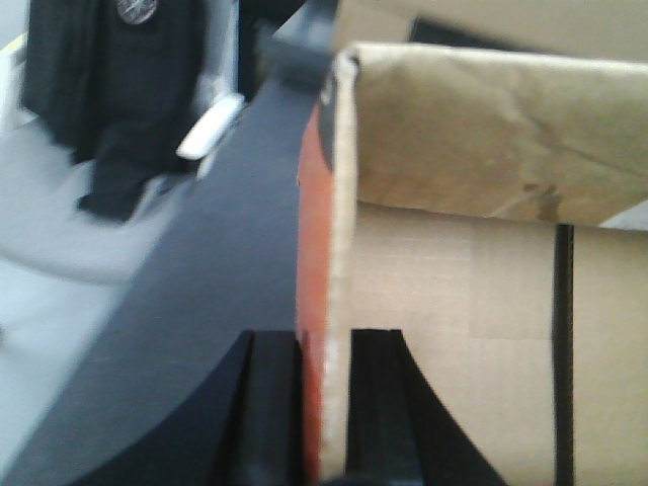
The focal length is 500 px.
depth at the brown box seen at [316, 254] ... 4.2 inches.
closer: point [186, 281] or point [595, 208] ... Point [595, 208].
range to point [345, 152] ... 3.9 inches.
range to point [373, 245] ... 8.4 inches.
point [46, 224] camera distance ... 47.6 inches.
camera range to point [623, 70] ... 4.9 inches.
